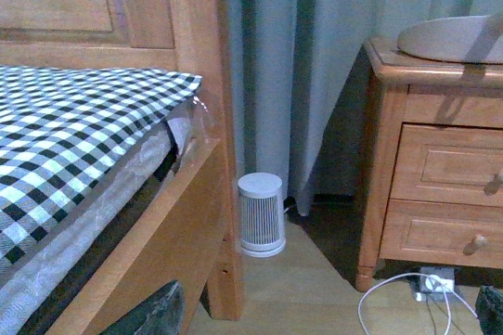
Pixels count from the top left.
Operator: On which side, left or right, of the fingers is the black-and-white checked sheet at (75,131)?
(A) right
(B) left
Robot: B
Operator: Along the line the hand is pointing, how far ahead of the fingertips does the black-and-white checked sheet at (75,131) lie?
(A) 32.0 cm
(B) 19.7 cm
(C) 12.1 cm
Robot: B
